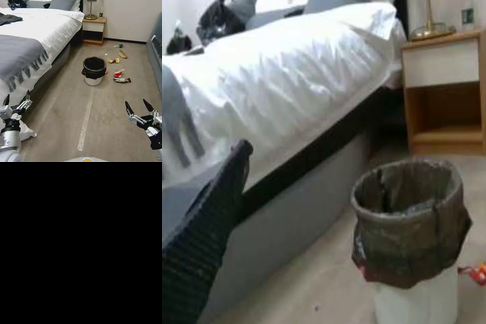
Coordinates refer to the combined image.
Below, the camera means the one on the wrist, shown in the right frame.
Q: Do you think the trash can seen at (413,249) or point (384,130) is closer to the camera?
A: The trash can seen at (413,249)
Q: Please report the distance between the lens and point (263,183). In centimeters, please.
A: 104.3 centimeters
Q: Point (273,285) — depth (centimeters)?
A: 104.7 centimeters
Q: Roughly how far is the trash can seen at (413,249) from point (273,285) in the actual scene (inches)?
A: 21.8 inches
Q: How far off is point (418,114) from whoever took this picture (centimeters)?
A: 175.1 centimeters
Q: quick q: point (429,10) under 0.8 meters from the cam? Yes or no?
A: No
